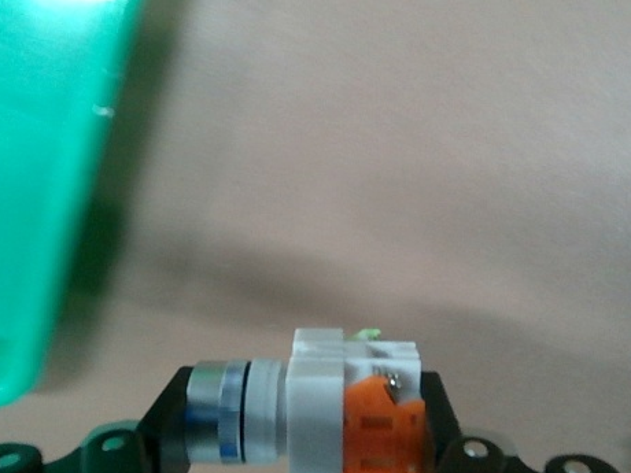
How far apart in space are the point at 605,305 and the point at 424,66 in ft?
0.417

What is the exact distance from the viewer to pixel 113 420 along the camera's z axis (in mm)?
260

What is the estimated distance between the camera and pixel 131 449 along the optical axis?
115mm

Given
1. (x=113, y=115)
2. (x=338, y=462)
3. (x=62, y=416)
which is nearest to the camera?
(x=338, y=462)

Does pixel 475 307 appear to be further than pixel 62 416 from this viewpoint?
No

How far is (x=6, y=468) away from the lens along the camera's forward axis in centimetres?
10.7

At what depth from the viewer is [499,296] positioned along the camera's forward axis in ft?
0.741

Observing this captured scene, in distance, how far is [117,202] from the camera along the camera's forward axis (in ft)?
0.766

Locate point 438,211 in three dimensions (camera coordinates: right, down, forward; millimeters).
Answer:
(51, -10, 220)

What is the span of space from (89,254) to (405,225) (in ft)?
0.457

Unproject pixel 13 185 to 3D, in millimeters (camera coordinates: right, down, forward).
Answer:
(-132, -22, 237)

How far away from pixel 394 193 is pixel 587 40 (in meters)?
0.096

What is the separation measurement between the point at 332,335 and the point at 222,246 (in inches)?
3.65

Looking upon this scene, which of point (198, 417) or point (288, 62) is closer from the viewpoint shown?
point (198, 417)

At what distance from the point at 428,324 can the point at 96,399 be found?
160 mm

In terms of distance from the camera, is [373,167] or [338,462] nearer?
[338,462]

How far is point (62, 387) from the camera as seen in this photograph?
0.259 metres

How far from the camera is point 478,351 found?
23.3 centimetres

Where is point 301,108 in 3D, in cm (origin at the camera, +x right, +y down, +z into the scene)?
(-0.6, -5.2, 21.6)

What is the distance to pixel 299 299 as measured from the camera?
0.236m

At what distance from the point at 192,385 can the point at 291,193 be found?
0.105 meters

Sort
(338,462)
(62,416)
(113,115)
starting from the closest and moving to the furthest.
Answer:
(338,462)
(113,115)
(62,416)

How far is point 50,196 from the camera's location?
0.236 m
